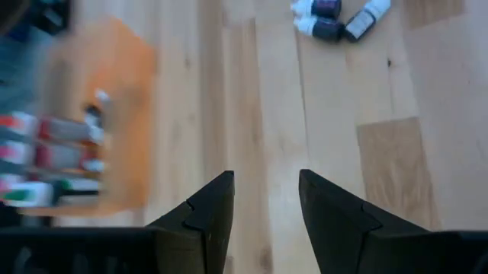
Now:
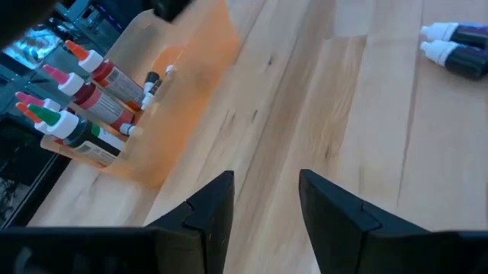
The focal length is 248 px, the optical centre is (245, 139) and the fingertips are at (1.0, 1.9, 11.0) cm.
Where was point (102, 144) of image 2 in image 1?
[78, 193]
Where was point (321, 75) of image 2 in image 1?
[230, 66]
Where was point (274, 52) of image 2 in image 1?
[187, 54]
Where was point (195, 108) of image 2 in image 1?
[142, 128]
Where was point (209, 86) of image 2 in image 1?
[145, 101]
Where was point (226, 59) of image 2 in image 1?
[149, 72]
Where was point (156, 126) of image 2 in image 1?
[118, 156]
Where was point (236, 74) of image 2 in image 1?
[163, 82]
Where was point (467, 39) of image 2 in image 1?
[322, 12]
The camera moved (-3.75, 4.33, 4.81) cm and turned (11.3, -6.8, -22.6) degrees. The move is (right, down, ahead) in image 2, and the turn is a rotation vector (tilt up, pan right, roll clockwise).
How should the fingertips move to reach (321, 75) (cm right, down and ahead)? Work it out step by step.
Match in image 1: (230, 66)
Lens distortion: small
Without the rotation = (230, 66) rotated by (-11.3, 6.8, 22.6) degrees = (278, 121)
Shift in y = 121 - 75 = 46 px
Pixels from centre = 121 - 139 = -18 px
Depth = (focal length * move down - pixels from centre * move ahead) / shift = (248 * 4.33 - (-18) * 4.81) / 46 = (1073.84 - (-86.58)) / 46 = 1160.42 / 46 = 25.2 cm
Right of the camera = (x - centre x) * depth / focal length = (321 - 245) * 25.2 / 248 = 7.7 cm
Down from the camera = (y - centre y) * depth / focal length = (75 - 139) * 25.2 / 248 = -6.5 cm
Offset = (right, down, depth) - fingertips = (7.7, -6.5, 25.2) - (1.0, 1.9, 11.0) = (6.7, -8.4, 14.2) cm
Would closing now pinch that exact spot? no
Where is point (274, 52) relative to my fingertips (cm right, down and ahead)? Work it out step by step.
Match in image 1: (187, 54)
Lens distortion: small
Without the rotation = (187, 54) rotated by (-11.3, 6.8, 22.6) degrees = (244, 96)
Shift in y = 96 - 52 = 44 px
Pixels from centre = 96 - 139 = -43 px
Depth = (focal length * move down - pixels from centre * move ahead) / shift = (248 * 4.33 - (-43) * 4.81) / 44 = (1073.84 - (-206.83)) / 44 = 1280.67 / 44 = 29.1 cm
Right of the camera = (x - centre x) * depth / focal length = (274 - 245) * 29.1 / 248 = 3.4 cm
Down from the camera = (y - centre y) * depth / focal length = (52 - 139) * 29.1 / 248 = -10.2 cm
Offset = (right, down, depth) - fingertips = (3.4, -10.2, 29.1) - (1.0, 1.9, 11.0) = (2.4, -12.1, 18.1) cm
Would closing now pinch that exact spot? no
